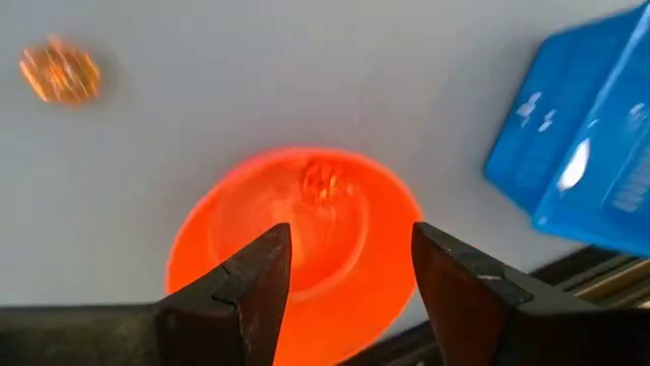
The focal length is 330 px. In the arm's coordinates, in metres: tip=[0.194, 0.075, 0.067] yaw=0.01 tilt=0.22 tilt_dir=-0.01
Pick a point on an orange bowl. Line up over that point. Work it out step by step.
Orange bowl: pixel (323, 189)
Where the gripper would land: (312, 173)
Gap right in the picture ≈ 0.007 m
Gap up in the picture ≈ -0.010 m
Picture right, in the arm's axes = (cos(yaw), sin(yaw)) = (cos(0.01), sin(0.01)) = (1.000, 0.010)
Picture up, in the arm's axes = (-sin(yaw), cos(yaw)) = (-0.010, 1.000)
Move = gap right × picture right + gap up × picture up = 0.007 × (1.000, 0.010) + (-0.010) × (-0.010, 1.000) = (0.007, -0.010) m
Target = tip + move = (0.194, 0.075) + (0.007, -0.010) = (0.201, 0.065) m
Length of the move = √(0.007² + (-0.010)²) = 0.012 m
Lined up already (within 0.02 m)? 0.012 < 0.02, so yes
